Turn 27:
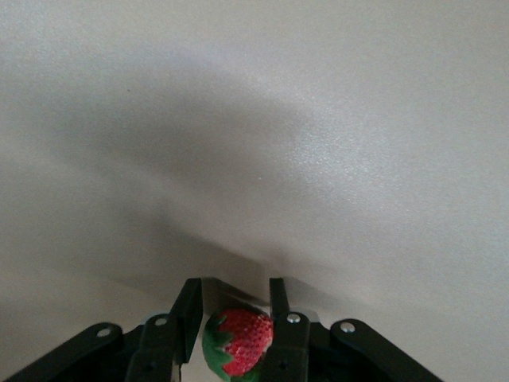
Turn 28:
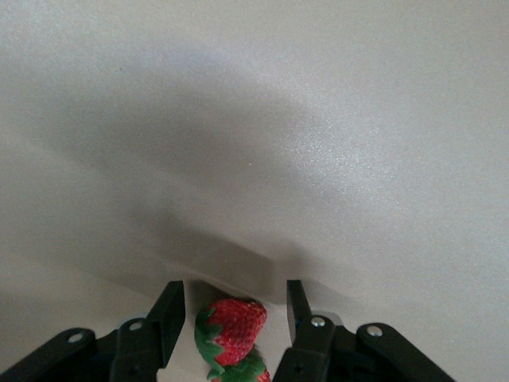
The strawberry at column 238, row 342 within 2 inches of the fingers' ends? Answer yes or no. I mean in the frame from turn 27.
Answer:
Yes
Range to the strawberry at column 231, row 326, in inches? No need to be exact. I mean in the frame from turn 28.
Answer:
6
